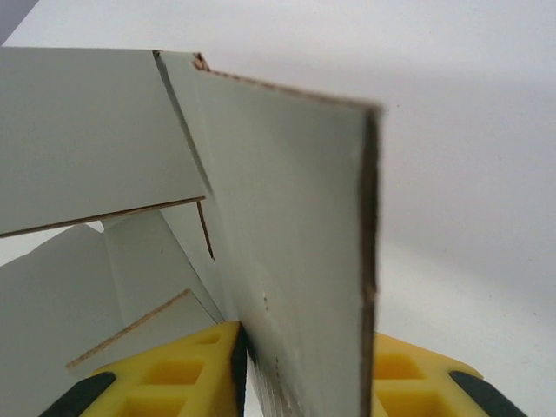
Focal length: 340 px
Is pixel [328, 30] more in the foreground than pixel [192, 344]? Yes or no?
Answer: No
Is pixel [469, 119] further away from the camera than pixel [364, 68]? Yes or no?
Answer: No
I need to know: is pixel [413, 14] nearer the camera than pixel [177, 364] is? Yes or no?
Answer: No
